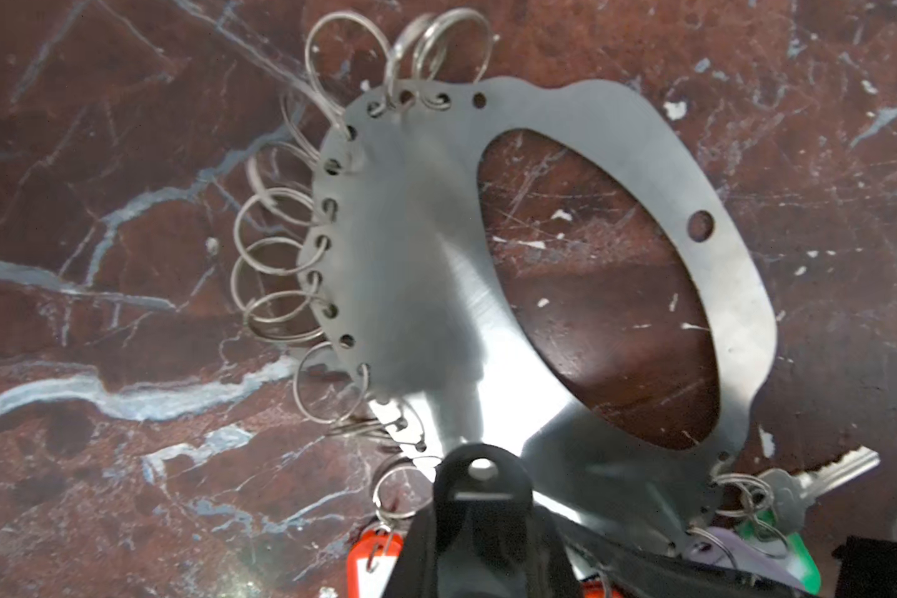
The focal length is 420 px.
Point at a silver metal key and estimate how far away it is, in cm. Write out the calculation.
Position in the image: (795, 490)
Endpoints: (772, 504), (870, 470)
Size in pixels = sqrt((870 - 772)^2 + (504 - 470)^2) = 104 px
Actual size: about 3.9 cm
Depth = focal length * actual size / size in pixels = 420 * 3.9 / 104 = 15.8 cm
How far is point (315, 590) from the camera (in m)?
0.151
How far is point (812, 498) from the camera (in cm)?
15.8
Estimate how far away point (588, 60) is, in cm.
11.7
